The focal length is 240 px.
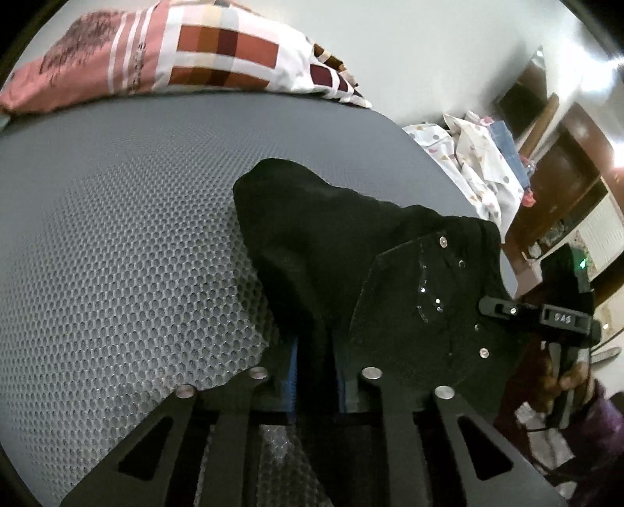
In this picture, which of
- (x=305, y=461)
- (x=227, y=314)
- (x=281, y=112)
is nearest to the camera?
(x=305, y=461)

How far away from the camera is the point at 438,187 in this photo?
0.417 metres

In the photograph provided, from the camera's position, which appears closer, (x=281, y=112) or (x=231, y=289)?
(x=231, y=289)

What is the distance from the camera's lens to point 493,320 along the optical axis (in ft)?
0.546

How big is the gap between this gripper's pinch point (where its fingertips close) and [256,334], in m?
0.033

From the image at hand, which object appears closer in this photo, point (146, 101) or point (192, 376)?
point (192, 376)

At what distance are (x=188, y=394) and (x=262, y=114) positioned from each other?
338mm

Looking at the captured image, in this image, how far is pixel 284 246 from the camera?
4.96 inches

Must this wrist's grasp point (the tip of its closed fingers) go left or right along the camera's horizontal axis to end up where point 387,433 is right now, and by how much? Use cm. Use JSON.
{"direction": "right", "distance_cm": 2.1}

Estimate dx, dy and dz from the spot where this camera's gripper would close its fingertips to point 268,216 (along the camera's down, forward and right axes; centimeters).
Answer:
(-6.1, 0.1, -2.5)

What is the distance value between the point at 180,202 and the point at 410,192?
1.024 feet

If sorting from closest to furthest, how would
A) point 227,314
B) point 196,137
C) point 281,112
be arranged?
point 227,314 < point 196,137 < point 281,112

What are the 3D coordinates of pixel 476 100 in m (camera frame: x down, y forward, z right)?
(-0.821, 0.778, 0.826)

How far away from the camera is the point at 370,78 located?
561mm

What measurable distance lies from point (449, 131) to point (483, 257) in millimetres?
948

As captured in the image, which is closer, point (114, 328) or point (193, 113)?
point (114, 328)

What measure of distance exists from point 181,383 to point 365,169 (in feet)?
1.043

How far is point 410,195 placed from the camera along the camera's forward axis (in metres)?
0.325

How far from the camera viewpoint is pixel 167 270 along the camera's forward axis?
0.128 metres

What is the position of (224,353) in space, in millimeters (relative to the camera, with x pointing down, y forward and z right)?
(50, 118, -48)

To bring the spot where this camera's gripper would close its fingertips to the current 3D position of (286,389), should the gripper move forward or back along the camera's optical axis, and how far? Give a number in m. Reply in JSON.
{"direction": "back", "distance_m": 0.060}

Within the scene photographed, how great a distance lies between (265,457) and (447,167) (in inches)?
35.84

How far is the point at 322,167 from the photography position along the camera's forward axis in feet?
0.865

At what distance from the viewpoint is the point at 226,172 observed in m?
0.194

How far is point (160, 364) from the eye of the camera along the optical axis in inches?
3.87

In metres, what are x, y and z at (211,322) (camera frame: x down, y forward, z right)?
(0.034, 0.125, -0.057)

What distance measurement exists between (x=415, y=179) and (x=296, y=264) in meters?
0.349
